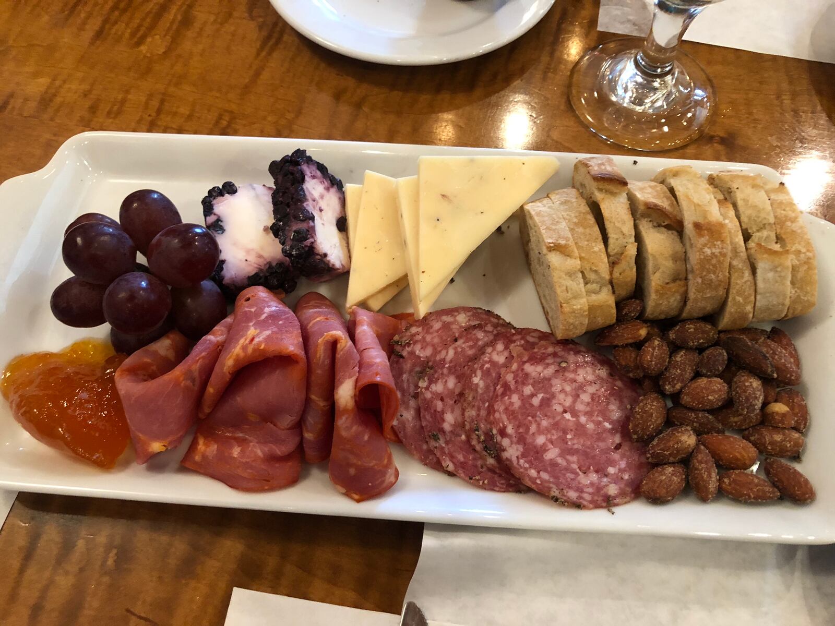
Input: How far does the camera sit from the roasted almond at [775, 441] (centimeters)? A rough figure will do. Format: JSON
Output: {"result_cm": 24}
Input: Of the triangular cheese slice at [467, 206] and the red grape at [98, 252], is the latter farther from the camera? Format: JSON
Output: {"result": false}
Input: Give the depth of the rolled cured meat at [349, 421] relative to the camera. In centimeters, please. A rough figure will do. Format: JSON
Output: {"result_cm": 24}
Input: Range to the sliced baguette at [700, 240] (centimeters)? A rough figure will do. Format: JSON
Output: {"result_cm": 25}
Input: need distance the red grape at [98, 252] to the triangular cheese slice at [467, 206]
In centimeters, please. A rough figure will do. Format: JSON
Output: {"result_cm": 14}
